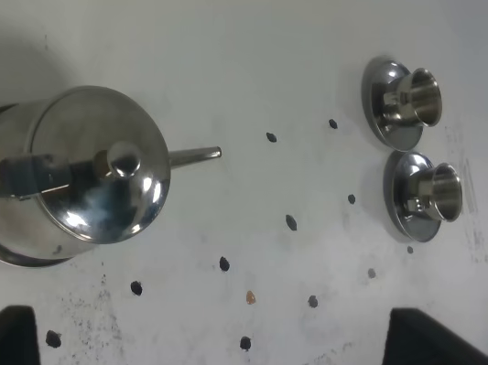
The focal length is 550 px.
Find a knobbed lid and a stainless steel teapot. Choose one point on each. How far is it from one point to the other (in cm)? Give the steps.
Knobbed lid: at (110, 141), depth ≈ 24.8 cm
Stainless steel teapot: at (63, 175), depth ≈ 23.2 cm
Gap in the image plane ≈ 2.3 cm
Depth gap = 24.8 - 23.2 = 1.6 cm
Distance = √(gap in the image plane² + depth gap²) = √(2.3² + 1.6²) = 2.8 cm
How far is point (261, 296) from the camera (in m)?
0.43
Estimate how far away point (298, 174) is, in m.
0.49
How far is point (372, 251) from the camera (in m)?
0.55
